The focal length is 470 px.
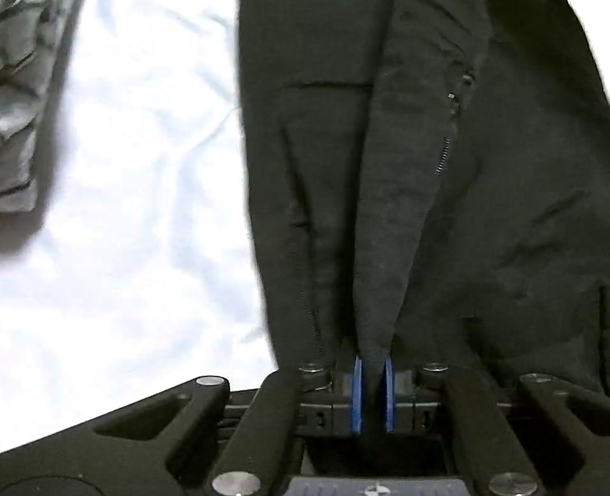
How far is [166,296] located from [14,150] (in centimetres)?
8.9

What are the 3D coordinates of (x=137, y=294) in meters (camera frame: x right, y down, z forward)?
(-0.072, 0.020, 0.190)

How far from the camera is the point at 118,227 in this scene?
201mm

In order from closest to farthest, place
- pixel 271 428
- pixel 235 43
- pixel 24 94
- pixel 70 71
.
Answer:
pixel 271 428 → pixel 24 94 → pixel 70 71 → pixel 235 43

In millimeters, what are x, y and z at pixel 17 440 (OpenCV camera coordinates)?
(-120, 77, 154)

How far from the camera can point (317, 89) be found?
251mm

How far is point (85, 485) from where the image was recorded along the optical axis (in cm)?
6.0

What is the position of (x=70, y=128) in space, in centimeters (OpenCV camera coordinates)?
(-12.3, -5.9, 21.5)

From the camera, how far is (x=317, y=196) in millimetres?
220

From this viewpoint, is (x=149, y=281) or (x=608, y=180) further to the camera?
(x=608, y=180)

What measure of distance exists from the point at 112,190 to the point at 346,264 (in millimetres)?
115

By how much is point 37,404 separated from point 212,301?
89 millimetres

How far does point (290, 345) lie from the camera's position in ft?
0.633

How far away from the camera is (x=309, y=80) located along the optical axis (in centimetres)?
25.2

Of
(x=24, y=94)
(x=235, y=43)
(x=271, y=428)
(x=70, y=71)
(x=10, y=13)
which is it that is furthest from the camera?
(x=235, y=43)

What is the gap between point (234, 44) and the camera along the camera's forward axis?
259 mm

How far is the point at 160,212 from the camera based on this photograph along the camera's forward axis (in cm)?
20.9

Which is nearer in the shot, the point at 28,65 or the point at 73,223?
the point at 28,65

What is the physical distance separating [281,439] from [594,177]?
0.781 feet

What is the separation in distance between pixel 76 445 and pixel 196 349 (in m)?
0.117

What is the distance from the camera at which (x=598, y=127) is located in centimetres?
23.6

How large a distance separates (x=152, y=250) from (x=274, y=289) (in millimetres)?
57

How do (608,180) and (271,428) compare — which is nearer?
(271,428)
